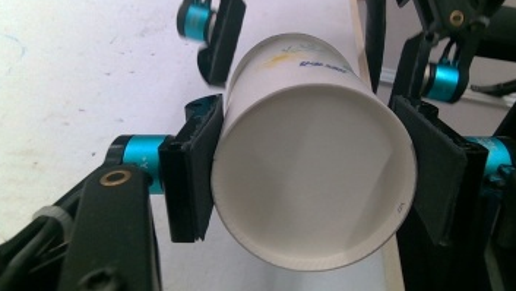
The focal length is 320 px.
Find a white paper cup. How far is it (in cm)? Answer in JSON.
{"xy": [315, 168], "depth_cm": 8.1}
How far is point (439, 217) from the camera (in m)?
0.078
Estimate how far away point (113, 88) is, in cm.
26.2
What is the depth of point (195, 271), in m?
0.179
